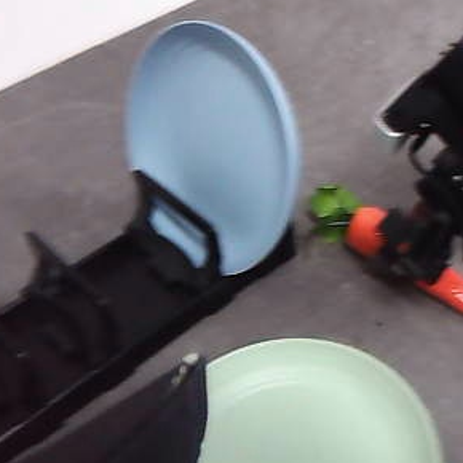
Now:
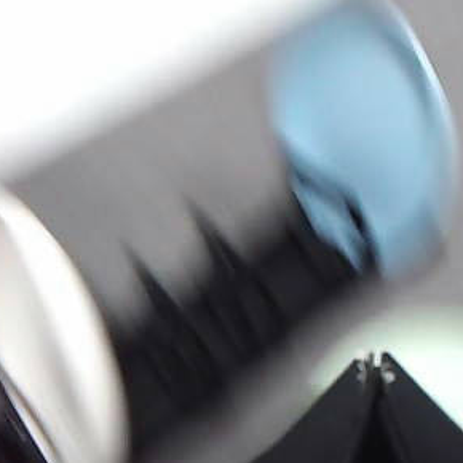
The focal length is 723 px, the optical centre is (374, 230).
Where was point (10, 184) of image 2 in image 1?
out of view
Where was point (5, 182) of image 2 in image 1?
out of view
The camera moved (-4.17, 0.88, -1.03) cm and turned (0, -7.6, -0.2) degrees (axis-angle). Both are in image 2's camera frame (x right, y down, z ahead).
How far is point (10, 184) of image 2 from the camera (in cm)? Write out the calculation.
Same point in image 1: out of view, so can't triangulate
Depth ≈ 77.8 cm
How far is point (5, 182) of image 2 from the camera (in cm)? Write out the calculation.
Same point in image 1: out of view, so can't triangulate
Depth ≈ 78.2 cm
